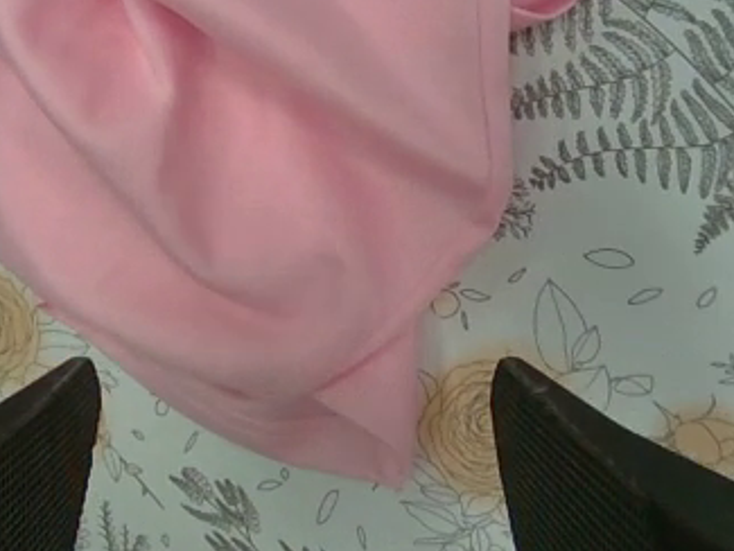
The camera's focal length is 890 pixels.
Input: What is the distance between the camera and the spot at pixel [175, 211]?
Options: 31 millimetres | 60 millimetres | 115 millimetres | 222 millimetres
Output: 222 millimetres
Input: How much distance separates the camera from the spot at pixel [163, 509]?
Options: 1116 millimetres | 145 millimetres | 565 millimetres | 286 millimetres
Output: 286 millimetres
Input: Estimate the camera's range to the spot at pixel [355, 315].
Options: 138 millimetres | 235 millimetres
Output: 235 millimetres
